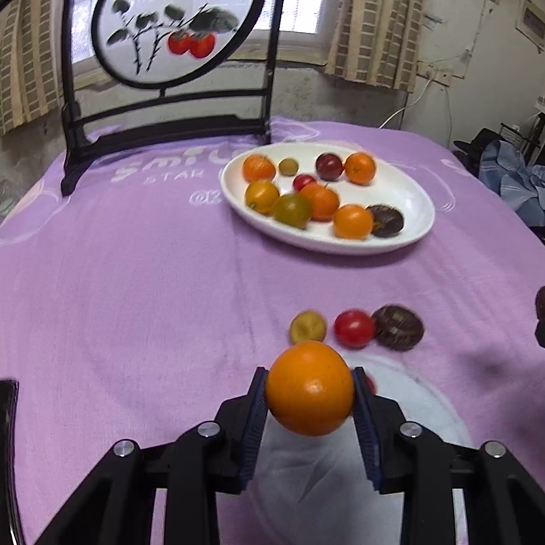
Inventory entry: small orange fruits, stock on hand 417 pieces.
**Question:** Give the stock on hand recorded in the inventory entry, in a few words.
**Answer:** 417 pieces

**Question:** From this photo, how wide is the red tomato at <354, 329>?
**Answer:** Approx. 0.031 meters.

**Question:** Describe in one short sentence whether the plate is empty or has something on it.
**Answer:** The plate has several small round fruits and dark dried pieces on it.

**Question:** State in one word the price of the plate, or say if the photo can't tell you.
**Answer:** Unknown

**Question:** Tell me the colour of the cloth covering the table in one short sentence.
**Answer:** The cloth covering the table is light purple.

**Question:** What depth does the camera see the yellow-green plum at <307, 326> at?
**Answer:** Approx. 0.191 meters.

